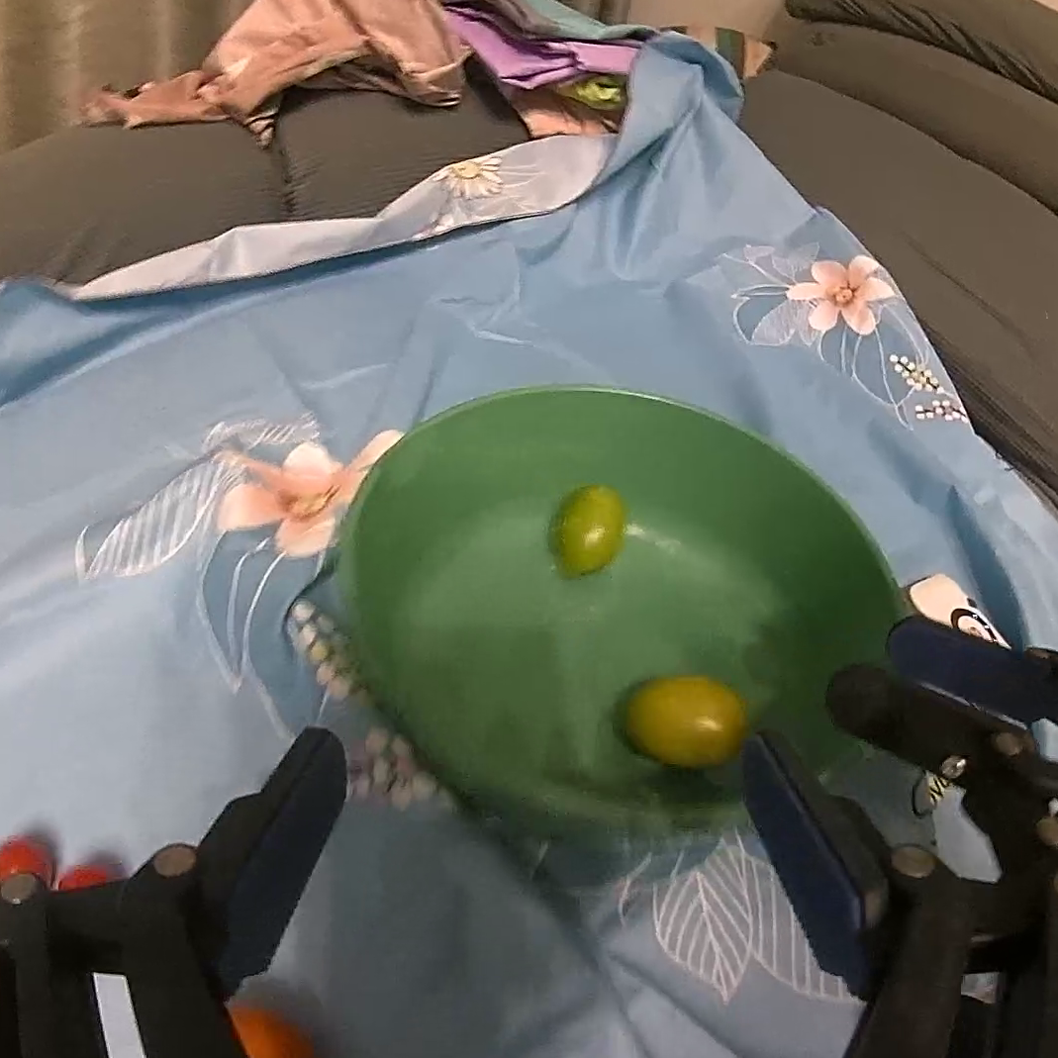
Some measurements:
If a printed copy of the photo were rotated by 180 degrees once, where would the green fruit seen at (689, 723) be, right or left?

left

To drag the green fruit seen at (689, 723) toward the centre of the photo, which way should it be pulled, left or right?

left

